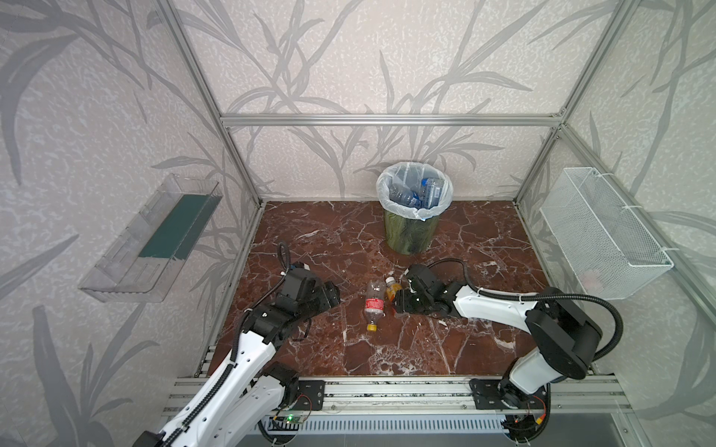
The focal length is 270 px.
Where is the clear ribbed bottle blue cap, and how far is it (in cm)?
(433, 187), 91.3 cm
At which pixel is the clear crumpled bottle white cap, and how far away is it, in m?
(399, 192), 0.978 m
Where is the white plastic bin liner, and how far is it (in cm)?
(413, 171), 98.8 cm
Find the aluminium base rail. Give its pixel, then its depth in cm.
(316, 404), 73.3 cm
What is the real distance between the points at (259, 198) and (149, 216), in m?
0.582
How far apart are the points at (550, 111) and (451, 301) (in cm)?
80.3
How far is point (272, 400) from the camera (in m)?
0.608
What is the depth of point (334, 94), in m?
0.924
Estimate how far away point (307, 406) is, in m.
0.729
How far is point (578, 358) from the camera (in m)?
0.438
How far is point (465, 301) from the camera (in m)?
0.605
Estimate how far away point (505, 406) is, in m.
0.731
